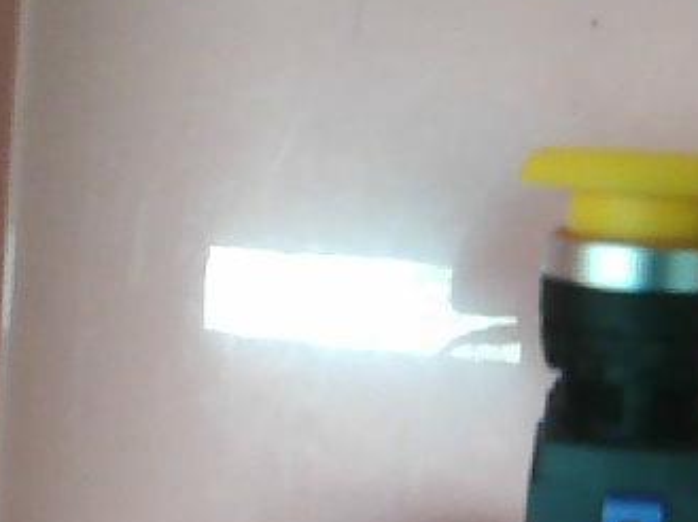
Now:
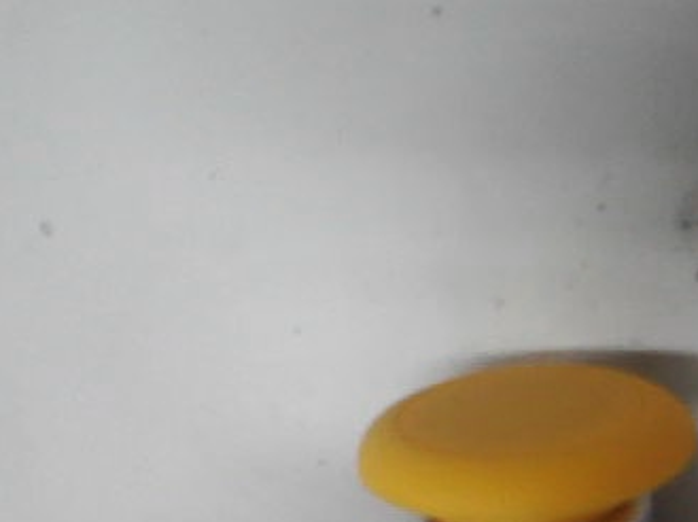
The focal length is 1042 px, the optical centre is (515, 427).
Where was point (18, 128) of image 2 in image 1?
out of view
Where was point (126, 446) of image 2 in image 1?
out of view
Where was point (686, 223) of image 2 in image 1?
out of view
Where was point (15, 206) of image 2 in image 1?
out of view
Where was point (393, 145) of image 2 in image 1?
out of view
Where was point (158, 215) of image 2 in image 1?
out of view
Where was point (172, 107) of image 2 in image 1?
out of view
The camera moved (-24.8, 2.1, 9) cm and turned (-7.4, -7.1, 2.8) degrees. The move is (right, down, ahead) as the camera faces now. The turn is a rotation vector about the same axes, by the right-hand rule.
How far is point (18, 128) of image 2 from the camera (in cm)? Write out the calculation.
In image 1: out of view, so can't triangulate
Depth by eye ≈ 14.5 cm
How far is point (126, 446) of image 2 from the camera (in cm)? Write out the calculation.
In image 1: out of view, so can't triangulate
Depth by eye ≈ 15.6 cm
